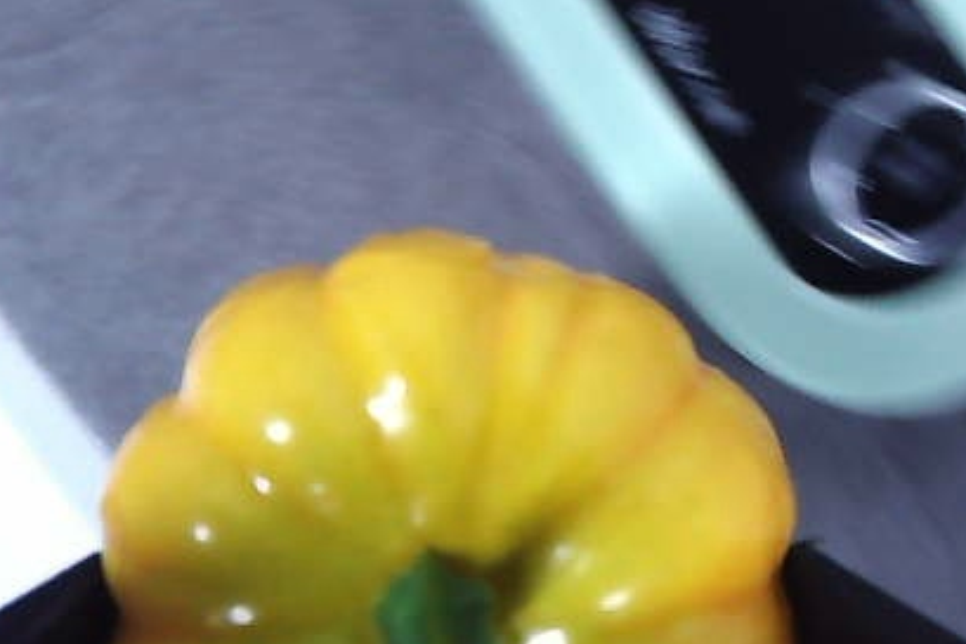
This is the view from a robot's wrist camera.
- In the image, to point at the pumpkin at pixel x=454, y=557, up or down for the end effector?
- Up
